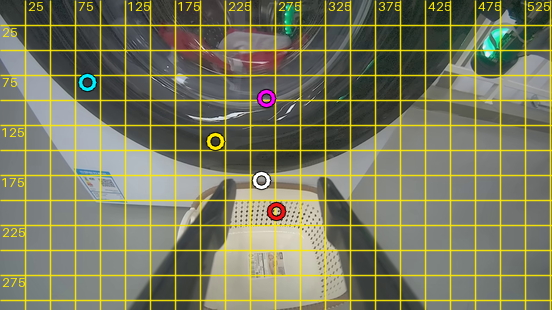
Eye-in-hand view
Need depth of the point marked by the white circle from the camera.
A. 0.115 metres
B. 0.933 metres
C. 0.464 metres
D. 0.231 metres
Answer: C
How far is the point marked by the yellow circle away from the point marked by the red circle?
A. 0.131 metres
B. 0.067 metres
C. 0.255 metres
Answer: C
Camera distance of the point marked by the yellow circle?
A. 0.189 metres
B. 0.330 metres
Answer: B
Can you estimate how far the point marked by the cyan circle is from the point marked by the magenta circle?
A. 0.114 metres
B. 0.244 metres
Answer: B
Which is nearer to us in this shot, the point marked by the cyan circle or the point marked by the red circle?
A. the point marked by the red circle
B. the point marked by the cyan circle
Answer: B
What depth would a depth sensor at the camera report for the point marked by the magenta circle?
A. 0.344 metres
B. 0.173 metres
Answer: A
